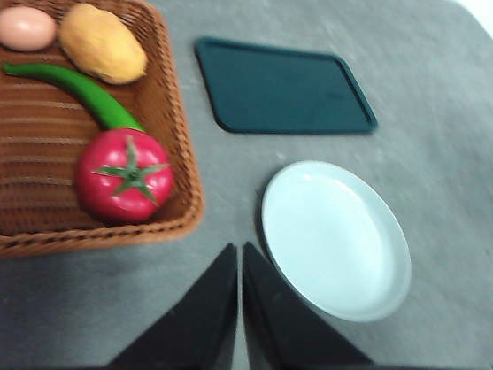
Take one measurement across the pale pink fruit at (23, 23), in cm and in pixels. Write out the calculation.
Actual size: about 4.3 cm
Endpoints: (23, 6), (23, 51)
Size in the image = 51 - 6 = 45 px
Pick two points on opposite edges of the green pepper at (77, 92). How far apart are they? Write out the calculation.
Actual size: about 13.1 cm
Endpoints: (26, 64), (141, 127)
Size in the image = sqrt((141 - 26)^2 + (127 - 64)^2) = 131 px
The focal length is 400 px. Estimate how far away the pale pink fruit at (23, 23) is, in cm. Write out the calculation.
Depth = focal length * actual size / size in the image = 400 * 4.3 / 45 = 38.2 cm
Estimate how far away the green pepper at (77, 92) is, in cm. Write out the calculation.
Depth = focal length * actual size / size in the image = 400 * 13.1 / 131 = 40.0 cm
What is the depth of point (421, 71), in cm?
78.1
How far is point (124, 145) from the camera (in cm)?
32.2
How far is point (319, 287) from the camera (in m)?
0.41
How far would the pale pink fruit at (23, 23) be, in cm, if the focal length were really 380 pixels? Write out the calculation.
Depth = focal length * actual size / size in the image = 380 * 4.3 / 45 = 36.3 cm
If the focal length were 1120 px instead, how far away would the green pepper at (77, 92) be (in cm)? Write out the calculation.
Depth = focal length * actual size / size in the image = 1120 * 13.1 / 131 = 112.0 cm
